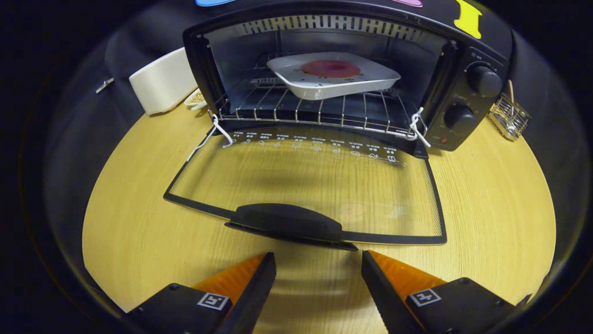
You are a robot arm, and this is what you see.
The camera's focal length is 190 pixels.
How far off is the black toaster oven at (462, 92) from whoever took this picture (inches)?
4.6
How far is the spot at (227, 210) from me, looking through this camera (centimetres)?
18.9
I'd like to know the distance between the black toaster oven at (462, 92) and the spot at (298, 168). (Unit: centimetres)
21.2
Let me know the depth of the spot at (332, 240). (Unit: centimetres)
15.8
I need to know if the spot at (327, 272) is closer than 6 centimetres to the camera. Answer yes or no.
No.
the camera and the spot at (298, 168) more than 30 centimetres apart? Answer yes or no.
No.
